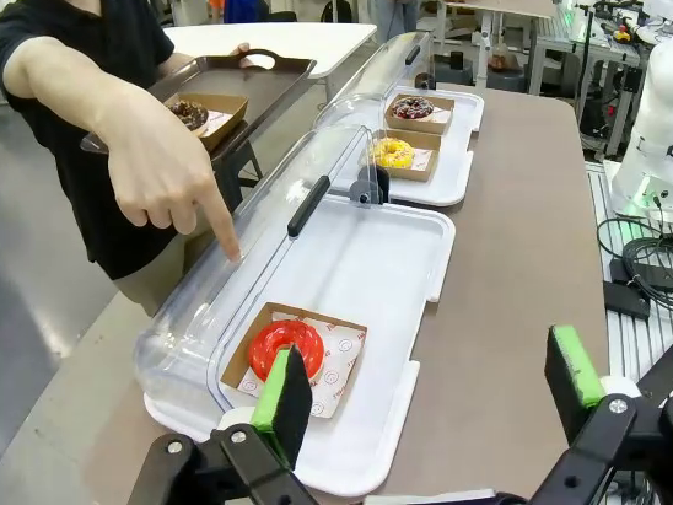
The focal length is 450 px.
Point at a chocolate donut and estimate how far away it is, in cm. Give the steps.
Location: (409, 108)
Endpoints: (393, 108), (432, 108)
Size in pixels = 432 - 393 = 39 px
Physical size ≈ 8.8 cm
Depth = focal length · physical size / size in pixels = 450 · 8.8 / 39 = 101.5 cm
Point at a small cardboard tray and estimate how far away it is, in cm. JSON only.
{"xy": [426, 141], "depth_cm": 88.8}
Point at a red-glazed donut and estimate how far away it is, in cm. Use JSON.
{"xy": [262, 350], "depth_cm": 50.8}
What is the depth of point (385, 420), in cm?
46.4
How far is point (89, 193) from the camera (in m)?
0.608
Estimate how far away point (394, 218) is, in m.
0.731
